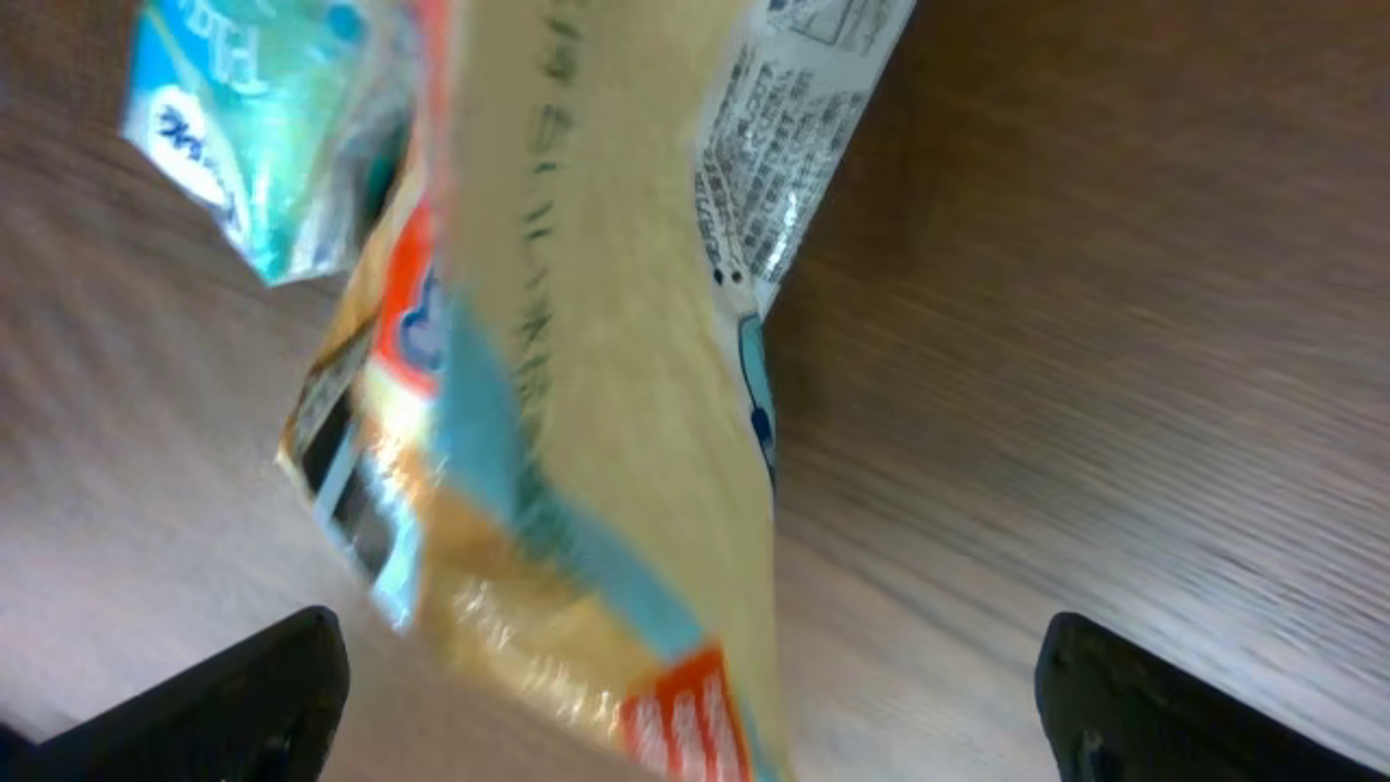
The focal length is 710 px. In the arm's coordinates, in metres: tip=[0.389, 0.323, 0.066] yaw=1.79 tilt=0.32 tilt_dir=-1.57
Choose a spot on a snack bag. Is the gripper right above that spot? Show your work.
Snack bag: at (268, 109)
Going straight down, the gripper lands at: (687, 647)
Gap right in the image ≈ -0.090 m
Gap up in the image ≈ 0.068 m
Image right, in the arm's axes = (cos(yaw), sin(yaw)) = (cos(1.79), sin(1.79)) = (-0.217, 0.976)
Image up, in the arm's axes = (-sin(yaw), cos(yaw)) = (-0.976, -0.217)
Move = gap right * image right + gap up * image up = -0.090 * (-0.217, 0.976) + 0.068 * (-0.976, -0.217) = (-0.047, -0.103) m
New position = tip + move = (0.389, 0.323) + (-0.047, -0.103) = (0.342, 0.220) m
Distance to move = sqrt((-0.047)^2 + (-0.103)^2) = 0.113 m
Lined up (within 0.02 m)? 0.113 >= 0.02, so no
